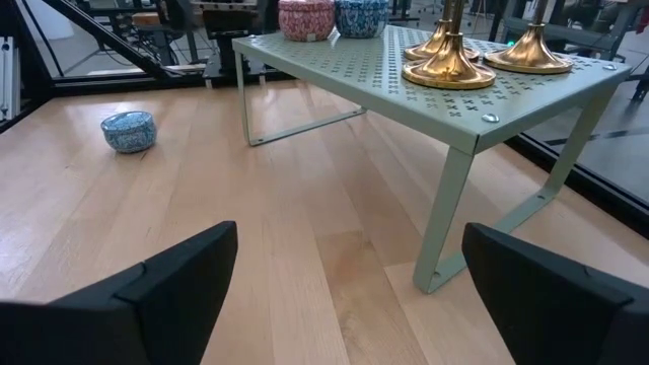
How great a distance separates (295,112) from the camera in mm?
554

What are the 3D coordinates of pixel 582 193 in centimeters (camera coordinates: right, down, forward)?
(28.9, 1.2, 36.5)

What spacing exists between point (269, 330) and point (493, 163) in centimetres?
33.7

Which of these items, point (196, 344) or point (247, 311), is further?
point (247, 311)

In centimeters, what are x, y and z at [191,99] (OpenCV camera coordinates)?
(-24.5, -15.3, 60.7)

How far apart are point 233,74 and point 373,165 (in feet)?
1.324

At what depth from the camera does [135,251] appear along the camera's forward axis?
28.5 cm

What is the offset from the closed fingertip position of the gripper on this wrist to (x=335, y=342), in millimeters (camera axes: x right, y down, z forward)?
(-3, 86, 107)

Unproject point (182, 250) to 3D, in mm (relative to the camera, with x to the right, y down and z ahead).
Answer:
(-35, 17, 81)

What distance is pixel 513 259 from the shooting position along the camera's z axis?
0.082m

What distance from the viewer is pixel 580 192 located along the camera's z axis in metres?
0.366

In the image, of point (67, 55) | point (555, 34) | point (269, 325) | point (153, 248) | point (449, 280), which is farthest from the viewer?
point (555, 34)

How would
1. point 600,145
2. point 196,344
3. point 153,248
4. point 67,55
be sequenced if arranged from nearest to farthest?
point 196,344 → point 153,248 → point 67,55 → point 600,145

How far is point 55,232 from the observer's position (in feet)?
1.005

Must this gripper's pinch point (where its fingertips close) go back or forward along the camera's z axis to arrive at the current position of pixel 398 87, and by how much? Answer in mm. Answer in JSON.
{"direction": "forward", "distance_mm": 120}

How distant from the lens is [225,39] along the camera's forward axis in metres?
0.585

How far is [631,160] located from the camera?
80.56 inches

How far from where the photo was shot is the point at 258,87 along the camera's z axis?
2.165 ft

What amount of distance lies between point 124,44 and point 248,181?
0.458 m

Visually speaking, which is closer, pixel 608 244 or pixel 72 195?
pixel 608 244

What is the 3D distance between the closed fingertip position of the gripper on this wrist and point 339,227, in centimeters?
20.3

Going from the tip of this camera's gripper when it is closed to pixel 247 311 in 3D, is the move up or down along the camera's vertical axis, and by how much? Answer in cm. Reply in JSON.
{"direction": "down", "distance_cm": 7.4}

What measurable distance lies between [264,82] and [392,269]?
0.528 m

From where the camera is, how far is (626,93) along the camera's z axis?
3.002 meters

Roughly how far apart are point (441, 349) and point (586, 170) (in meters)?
0.302

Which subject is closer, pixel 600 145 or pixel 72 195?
pixel 72 195

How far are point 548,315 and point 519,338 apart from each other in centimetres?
1.3
